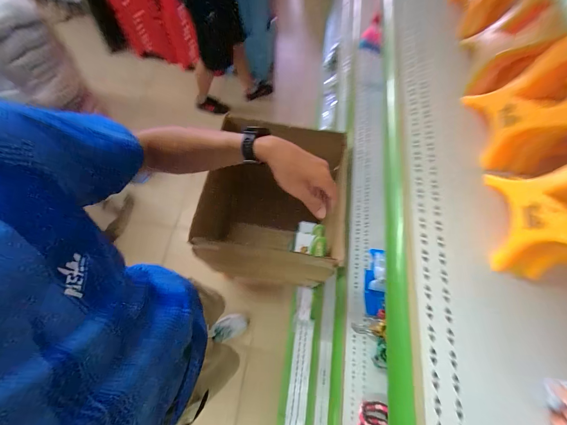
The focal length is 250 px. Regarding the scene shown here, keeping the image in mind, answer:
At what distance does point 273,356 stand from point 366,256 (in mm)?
1036

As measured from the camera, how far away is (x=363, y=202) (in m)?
0.74

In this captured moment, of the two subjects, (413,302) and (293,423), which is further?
(293,423)

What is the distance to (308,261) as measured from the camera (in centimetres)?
65.2

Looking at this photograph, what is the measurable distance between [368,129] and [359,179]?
0.19 m

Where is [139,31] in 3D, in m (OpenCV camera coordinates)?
(-1.137, -1.433, 1.972)

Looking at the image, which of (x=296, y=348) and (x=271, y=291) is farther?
(x=271, y=291)

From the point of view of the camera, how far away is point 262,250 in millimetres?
624

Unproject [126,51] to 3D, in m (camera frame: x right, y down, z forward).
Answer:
(-1.389, -1.420, 2.205)

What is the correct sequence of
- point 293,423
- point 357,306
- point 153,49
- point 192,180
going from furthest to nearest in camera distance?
point 153,49, point 192,180, point 293,423, point 357,306

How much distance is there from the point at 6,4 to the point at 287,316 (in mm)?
2184

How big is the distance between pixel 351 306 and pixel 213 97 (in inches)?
85.89

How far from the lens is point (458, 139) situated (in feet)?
1.60

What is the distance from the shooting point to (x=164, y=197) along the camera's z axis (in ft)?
5.53

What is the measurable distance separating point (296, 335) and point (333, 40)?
246.3cm

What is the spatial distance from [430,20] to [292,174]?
906 millimetres

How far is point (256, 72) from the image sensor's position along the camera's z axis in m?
2.44

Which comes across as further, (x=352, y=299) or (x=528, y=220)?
(x=352, y=299)

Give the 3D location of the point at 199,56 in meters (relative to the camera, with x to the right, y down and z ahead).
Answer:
(-0.654, -1.216, 1.940)

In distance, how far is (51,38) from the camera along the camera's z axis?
139.6cm

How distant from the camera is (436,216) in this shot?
0.38 meters

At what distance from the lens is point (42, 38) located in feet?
4.51

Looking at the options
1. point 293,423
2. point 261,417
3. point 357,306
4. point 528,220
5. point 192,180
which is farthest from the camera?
point 192,180
